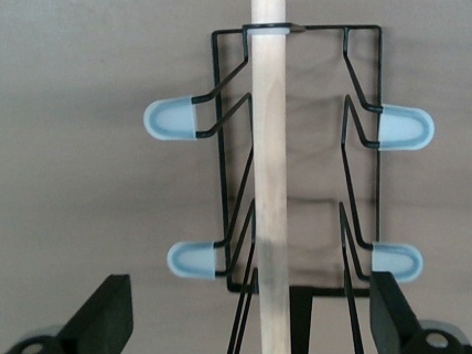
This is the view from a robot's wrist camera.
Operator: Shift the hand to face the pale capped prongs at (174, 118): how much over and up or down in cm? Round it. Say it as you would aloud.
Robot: left four centimetres, up six centimetres
